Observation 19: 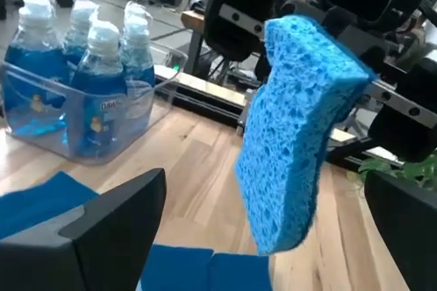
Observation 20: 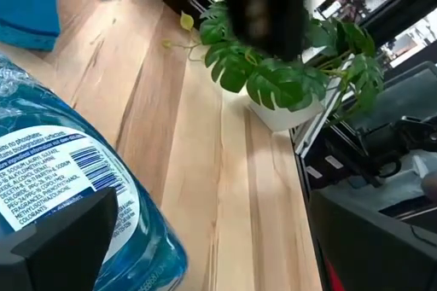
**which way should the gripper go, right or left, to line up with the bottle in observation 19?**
Left

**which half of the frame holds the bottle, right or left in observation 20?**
Left

